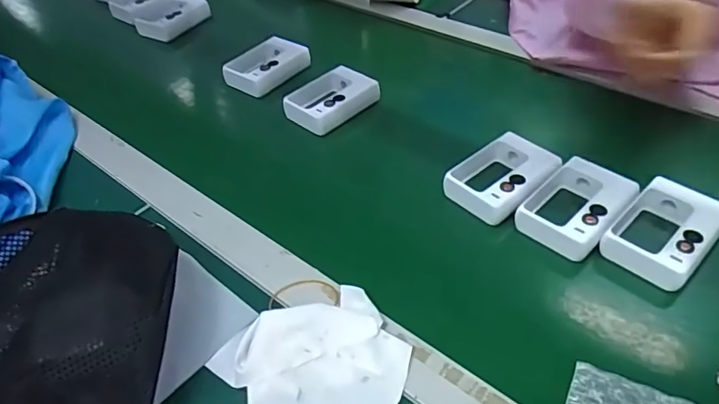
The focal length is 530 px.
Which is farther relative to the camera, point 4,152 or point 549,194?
point 4,152

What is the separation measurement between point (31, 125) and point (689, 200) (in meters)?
0.664

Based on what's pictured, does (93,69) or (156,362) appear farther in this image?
(93,69)

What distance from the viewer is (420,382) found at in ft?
1.193

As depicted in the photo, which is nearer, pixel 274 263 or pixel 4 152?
pixel 274 263

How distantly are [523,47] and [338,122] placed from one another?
0.889 ft

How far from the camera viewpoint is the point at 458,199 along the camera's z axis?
480mm

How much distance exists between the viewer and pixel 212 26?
0.839 m

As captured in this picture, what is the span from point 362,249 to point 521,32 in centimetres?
35.9

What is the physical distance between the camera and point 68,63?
113.2 cm

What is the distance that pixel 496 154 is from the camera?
1.717ft

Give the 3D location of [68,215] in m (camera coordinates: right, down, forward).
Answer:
(-0.230, 0.010, 0.423)

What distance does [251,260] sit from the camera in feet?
1.460

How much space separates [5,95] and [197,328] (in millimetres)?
379

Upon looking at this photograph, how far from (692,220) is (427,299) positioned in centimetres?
28.7

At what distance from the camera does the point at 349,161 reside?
59.6cm

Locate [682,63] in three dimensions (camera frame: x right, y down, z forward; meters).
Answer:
(0.285, -0.122, 0.472)

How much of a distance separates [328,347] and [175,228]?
0.183 meters

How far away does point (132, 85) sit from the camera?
1.288 meters

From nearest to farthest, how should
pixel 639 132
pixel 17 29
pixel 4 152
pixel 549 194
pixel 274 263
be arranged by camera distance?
pixel 274 263 < pixel 549 194 < pixel 4 152 < pixel 639 132 < pixel 17 29

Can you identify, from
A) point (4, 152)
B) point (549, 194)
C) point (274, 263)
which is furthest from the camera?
point (4, 152)

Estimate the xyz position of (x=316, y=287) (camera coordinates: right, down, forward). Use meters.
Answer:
(-0.034, 0.069, 0.430)

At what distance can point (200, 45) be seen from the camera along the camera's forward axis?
842mm
